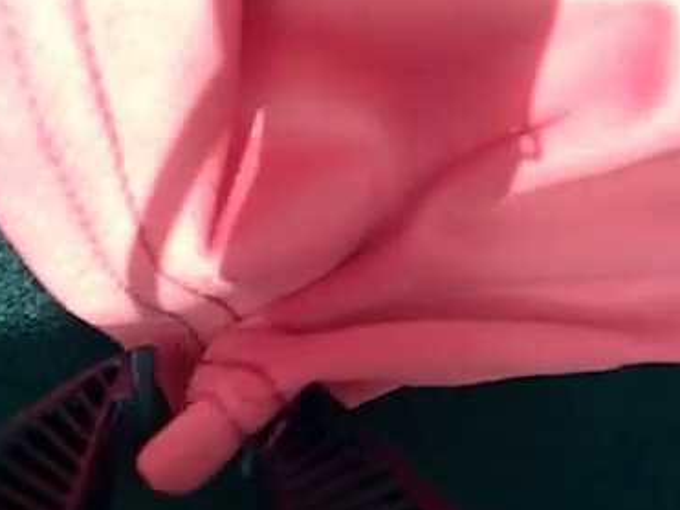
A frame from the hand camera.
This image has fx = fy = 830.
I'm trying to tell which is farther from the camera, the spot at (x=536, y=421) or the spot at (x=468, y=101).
spot at (x=536, y=421)
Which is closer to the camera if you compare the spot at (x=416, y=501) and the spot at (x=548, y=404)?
spot at (x=416, y=501)
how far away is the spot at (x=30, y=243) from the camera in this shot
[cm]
12
